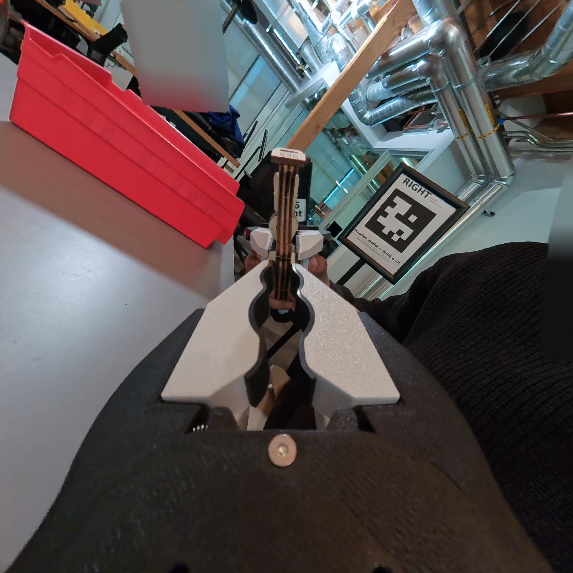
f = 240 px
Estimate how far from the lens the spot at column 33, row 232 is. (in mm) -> ~195 mm
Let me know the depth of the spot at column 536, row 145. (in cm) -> ~235.5 cm
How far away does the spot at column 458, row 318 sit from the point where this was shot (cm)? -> ~27.5 cm
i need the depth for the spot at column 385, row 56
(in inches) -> ~94.3 in
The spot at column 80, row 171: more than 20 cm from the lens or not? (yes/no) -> yes
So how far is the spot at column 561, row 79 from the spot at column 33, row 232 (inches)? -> ~133.7 in
